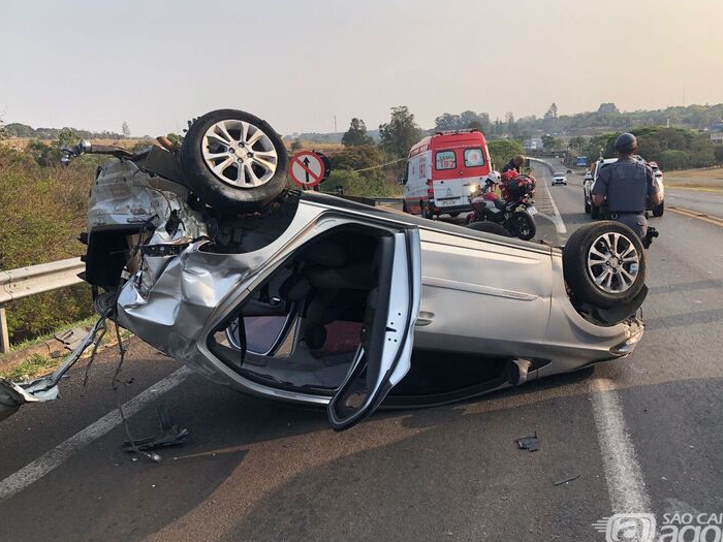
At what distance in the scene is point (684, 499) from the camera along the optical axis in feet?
9.58

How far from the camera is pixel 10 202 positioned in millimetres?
9812

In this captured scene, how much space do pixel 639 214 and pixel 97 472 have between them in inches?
210

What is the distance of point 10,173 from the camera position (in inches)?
449

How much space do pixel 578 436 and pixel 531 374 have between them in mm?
628

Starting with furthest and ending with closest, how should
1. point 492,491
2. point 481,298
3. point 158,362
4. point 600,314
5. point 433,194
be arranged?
point 433,194, point 158,362, point 600,314, point 481,298, point 492,491

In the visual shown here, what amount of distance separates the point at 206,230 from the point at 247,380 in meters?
0.91

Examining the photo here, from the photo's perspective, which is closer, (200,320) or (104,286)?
(200,320)

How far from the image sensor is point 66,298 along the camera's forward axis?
9.71 m

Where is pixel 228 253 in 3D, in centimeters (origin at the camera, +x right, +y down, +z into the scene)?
(-76, -10, 349)

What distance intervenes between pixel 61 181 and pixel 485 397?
574 inches

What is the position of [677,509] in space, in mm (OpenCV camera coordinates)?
(1496, 1131, 2848)

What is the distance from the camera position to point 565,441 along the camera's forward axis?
3.60 meters

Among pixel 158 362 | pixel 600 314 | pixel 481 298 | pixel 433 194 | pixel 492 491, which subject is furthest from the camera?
pixel 433 194

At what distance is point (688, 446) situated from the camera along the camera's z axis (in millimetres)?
3431

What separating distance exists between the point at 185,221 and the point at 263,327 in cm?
183

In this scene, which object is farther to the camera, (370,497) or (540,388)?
(540,388)

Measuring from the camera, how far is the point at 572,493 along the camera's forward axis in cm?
305

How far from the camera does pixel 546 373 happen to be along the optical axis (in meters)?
4.25

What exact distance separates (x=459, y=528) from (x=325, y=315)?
2.19 meters

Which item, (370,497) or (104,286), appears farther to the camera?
(104,286)

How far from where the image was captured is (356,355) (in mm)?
3586

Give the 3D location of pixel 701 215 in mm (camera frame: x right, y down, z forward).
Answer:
(9529, -1562, 16829)
